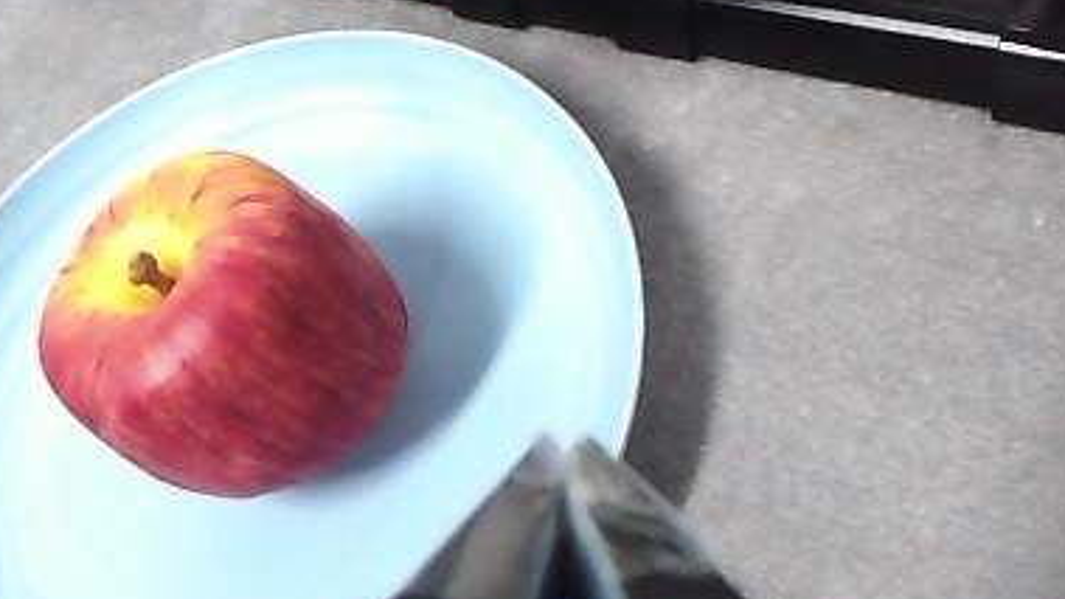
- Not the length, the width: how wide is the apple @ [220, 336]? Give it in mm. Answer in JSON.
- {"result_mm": 74}
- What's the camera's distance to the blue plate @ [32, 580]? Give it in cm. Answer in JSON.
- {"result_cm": 30.4}
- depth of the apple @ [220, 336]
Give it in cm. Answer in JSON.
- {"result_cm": 24.8}
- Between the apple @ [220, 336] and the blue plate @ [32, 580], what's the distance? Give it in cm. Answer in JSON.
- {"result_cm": 10.4}
